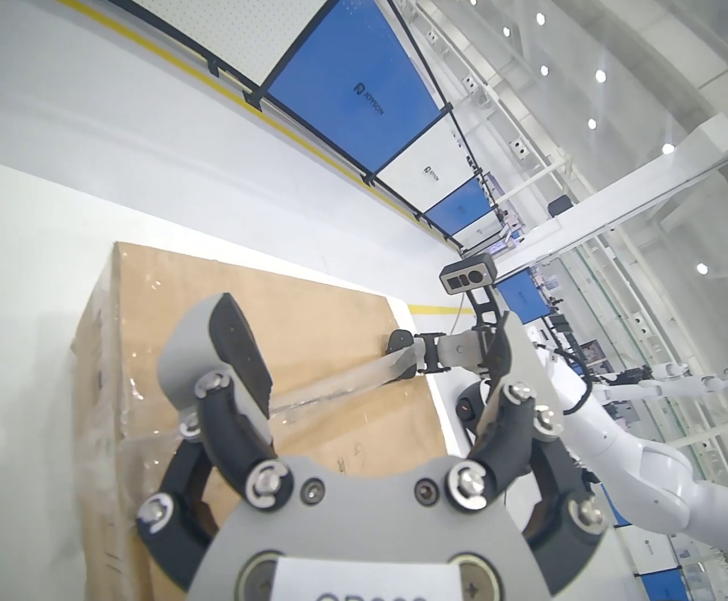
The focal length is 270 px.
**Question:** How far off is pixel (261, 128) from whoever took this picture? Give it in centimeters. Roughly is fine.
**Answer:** 192 cm

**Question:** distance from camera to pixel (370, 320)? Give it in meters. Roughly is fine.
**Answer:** 0.35 m

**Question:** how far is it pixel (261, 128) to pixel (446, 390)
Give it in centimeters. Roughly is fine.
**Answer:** 249 cm

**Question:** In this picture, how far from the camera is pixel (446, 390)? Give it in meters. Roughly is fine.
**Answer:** 2.27 m

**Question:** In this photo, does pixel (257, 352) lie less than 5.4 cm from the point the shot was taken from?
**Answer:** No

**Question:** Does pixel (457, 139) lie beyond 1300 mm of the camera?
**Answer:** Yes

